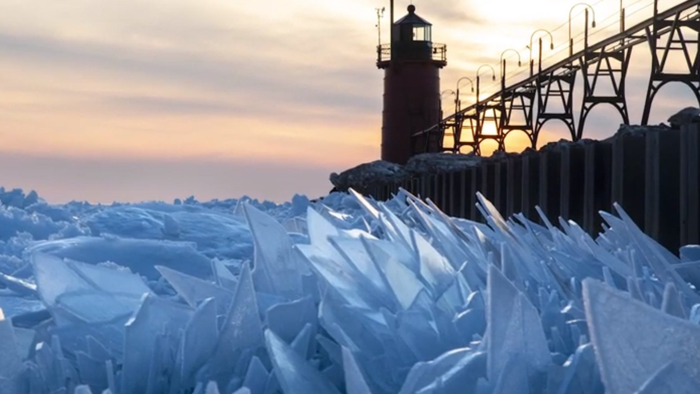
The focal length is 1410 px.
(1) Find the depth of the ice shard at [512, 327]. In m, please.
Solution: 3.83
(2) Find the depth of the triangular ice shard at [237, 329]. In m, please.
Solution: 4.11
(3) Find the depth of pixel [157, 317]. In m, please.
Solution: 4.24
